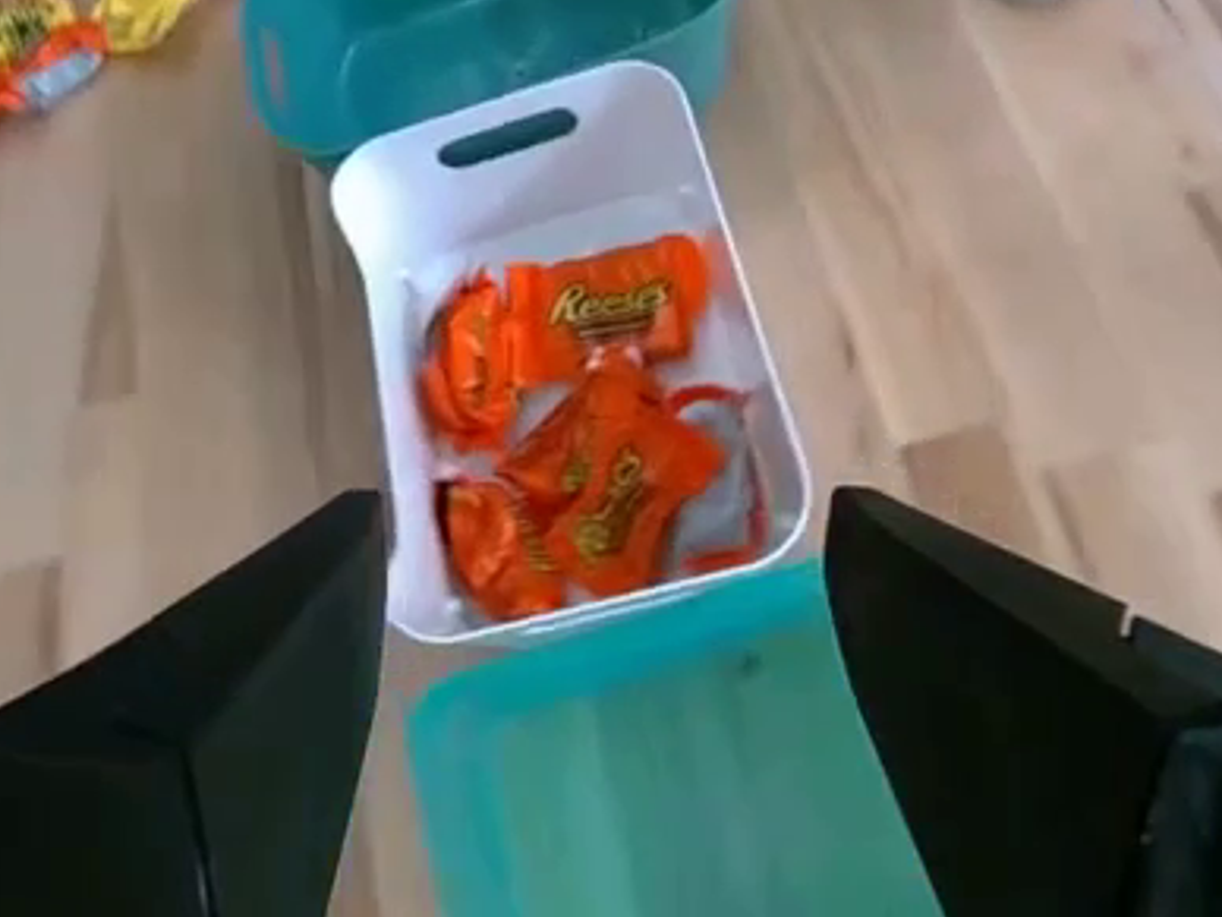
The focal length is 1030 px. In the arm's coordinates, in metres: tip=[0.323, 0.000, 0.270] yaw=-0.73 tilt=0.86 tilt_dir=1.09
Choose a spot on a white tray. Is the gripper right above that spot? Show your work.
White tray: pixel (388, 389)
Going straight down, the gripper lands at: (776, 765)
Error right in the picture: about -0.127 m
Error up in the picture: about 0.131 m
Picture right, in the arm's axes = (cos(yaw), sin(yaw)) = (cos(-0.73), sin(-0.73)) = (0.745, -0.667)
Picture up, in the arm's axes = (-sin(yaw), cos(yaw)) = (0.667, 0.745)
Move = error right * picture right + error up * picture up = -0.127 * (0.745, -0.667) + 0.131 * (0.667, 0.745) = (-0.007, 0.182) m
Goal = tip + move = (0.323, 0.000) + (-0.007, 0.182) = (0.316, 0.182) m
Distance to move = sqrt((-0.007)^2 + 0.182^2) = 0.182 m
Lined up (within 0.02 m)? 0.182 >= 0.02, so no
